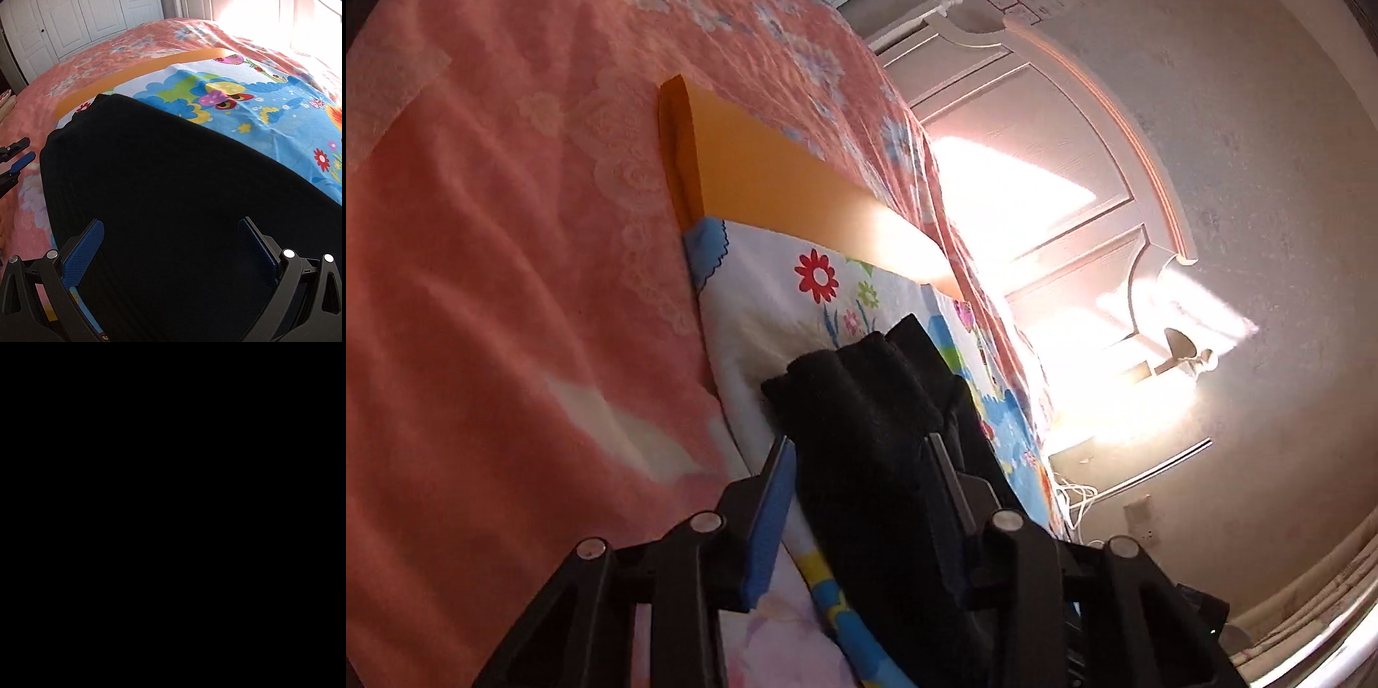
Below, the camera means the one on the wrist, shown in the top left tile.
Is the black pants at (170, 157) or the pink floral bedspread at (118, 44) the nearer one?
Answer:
The black pants.
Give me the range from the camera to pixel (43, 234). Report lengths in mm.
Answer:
154 mm.
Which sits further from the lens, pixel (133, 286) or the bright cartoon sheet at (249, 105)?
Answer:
The bright cartoon sheet at (249, 105).
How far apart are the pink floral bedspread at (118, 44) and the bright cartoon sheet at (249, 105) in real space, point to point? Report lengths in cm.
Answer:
92.7 cm.
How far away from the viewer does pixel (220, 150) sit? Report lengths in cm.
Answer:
15.0 cm.
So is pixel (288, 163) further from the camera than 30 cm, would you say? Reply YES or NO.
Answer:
NO.
